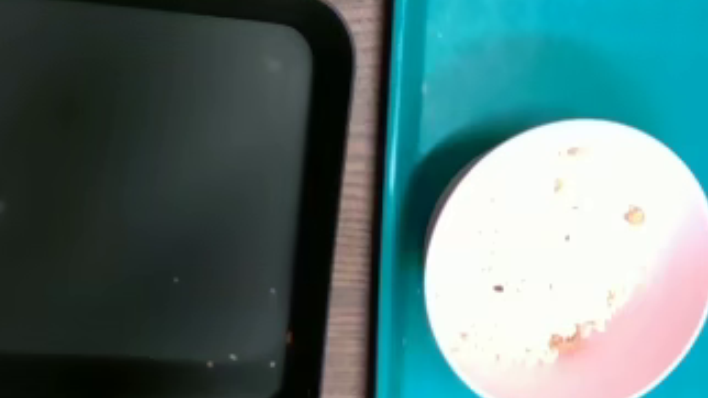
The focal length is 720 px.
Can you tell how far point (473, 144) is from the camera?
313 mm.
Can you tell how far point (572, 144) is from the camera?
297 mm.
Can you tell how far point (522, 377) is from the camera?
310 mm.
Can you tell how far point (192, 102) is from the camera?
288 mm.
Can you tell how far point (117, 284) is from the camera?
295 mm.
